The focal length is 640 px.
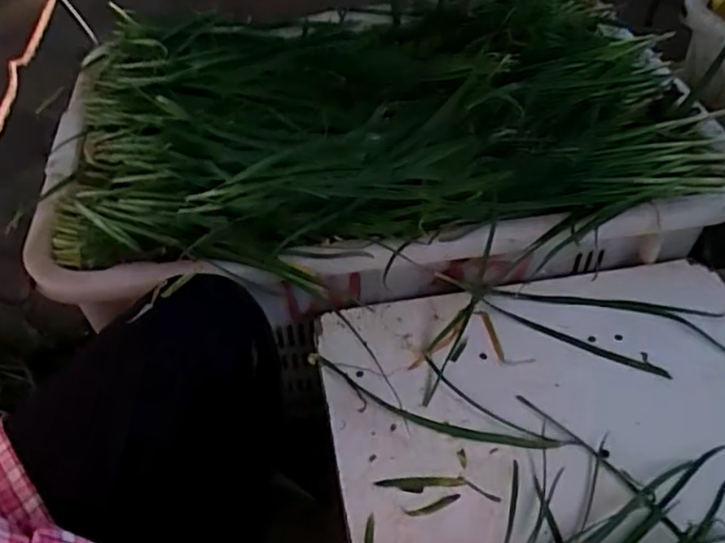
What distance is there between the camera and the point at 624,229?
572 millimetres

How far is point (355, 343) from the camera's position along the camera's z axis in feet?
1.837

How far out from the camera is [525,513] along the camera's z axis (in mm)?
450

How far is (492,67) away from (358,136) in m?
0.167

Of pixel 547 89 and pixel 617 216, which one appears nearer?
pixel 617 216

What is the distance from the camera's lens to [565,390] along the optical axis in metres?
0.523

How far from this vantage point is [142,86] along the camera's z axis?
0.679m

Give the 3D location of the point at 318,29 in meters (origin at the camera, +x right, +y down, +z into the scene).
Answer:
(-0.058, -0.307, 0.815)

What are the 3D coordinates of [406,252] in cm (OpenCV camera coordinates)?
(3.7, -1.6, 54.3)

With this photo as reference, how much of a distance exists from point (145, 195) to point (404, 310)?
0.833 ft

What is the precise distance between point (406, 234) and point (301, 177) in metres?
0.115

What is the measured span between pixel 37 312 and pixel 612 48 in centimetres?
81.8

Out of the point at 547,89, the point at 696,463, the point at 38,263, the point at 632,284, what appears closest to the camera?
the point at 696,463

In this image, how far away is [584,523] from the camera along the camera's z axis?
445mm

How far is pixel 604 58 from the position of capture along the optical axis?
67.0cm

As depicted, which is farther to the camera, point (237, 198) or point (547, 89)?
point (547, 89)

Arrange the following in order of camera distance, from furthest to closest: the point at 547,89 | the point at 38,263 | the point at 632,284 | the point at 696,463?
1. the point at 547,89
2. the point at 632,284
3. the point at 38,263
4. the point at 696,463

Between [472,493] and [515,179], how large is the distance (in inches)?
10.25

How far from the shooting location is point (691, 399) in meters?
0.513

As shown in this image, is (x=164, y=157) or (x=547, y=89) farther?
(x=547, y=89)

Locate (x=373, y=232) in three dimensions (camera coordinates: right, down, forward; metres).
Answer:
(0.009, -0.033, 0.545)

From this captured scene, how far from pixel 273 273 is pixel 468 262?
18.1cm

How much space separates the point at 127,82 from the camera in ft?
2.255
